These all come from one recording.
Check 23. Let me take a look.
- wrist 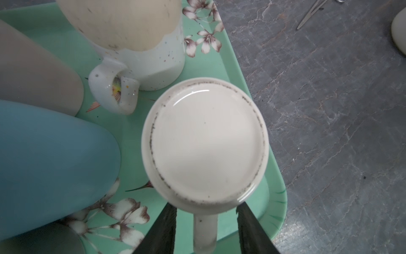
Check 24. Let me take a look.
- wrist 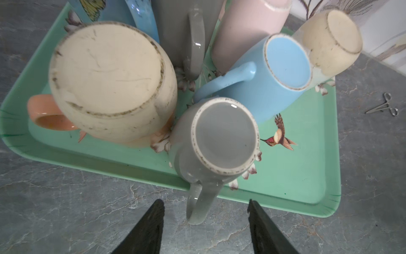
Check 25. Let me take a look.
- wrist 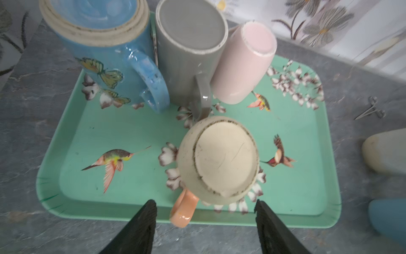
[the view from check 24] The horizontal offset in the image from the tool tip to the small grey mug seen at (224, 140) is 0.013 m right.
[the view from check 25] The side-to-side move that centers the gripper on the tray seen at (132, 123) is 0.110 m left.
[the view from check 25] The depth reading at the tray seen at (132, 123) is 0.209 m.
